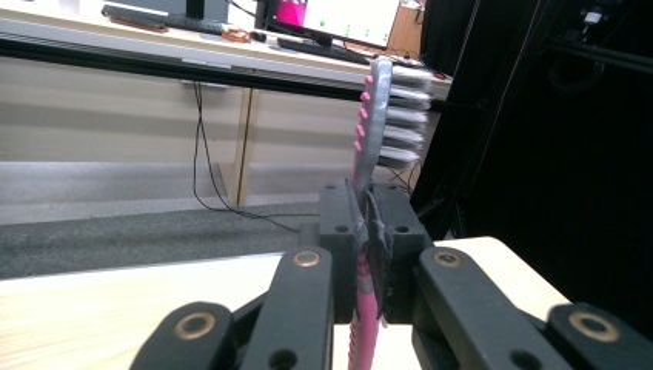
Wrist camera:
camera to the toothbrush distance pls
0.09 m, roughly.

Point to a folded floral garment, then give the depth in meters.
This image doesn't seem to have a folded floral garment in it.

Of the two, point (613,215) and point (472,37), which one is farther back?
Point (472,37) is further.

